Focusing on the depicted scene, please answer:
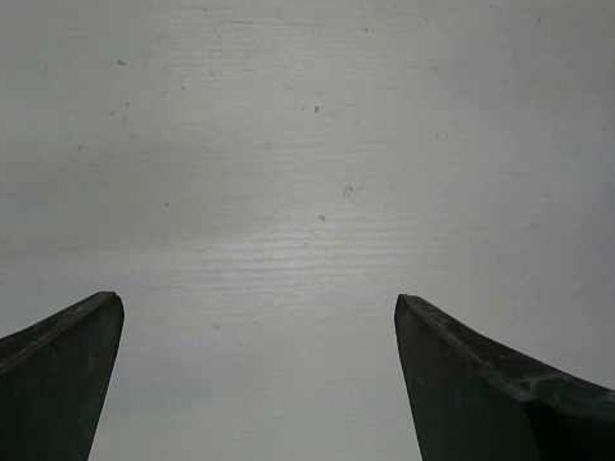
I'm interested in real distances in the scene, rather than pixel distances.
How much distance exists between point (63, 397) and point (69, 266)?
0.468 feet

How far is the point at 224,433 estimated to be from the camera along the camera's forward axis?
0.274 m

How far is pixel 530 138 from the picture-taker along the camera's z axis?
0.960ft

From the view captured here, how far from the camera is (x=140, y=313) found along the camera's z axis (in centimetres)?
24.9

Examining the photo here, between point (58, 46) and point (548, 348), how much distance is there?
1.064 feet

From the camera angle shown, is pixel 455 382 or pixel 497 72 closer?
pixel 455 382

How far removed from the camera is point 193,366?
10.29 inches

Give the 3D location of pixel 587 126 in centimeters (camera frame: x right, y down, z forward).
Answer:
(16.1, -6.0, 30.2)

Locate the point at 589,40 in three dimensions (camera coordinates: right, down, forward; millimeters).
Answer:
(156, -105, 292)

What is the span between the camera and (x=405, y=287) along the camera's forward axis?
11.35 inches

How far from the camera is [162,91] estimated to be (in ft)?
0.764

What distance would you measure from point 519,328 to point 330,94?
185 mm

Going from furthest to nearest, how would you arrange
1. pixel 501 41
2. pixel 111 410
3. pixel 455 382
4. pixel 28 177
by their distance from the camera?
pixel 501 41 > pixel 111 410 > pixel 28 177 > pixel 455 382

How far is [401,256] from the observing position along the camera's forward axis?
284 millimetres

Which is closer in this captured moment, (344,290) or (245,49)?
(245,49)

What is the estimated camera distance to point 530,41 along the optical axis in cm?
28.2

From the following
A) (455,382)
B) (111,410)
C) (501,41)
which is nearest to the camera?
(455,382)

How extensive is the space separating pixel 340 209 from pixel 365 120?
4.8 cm

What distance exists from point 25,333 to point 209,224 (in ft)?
0.489

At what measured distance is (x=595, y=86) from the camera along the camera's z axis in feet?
0.978

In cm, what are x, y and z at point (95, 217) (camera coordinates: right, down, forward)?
(-10.1, -0.6, 23.4)

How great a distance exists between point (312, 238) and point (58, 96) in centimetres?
13.9

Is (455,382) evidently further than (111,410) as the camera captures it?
No
